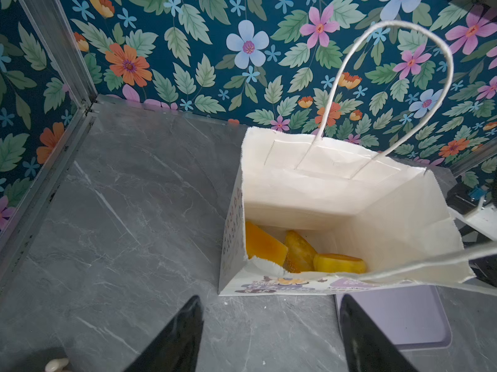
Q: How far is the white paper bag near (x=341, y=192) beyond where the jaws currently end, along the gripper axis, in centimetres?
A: 19.0
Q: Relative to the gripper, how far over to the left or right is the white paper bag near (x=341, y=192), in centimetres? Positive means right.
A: 9.7
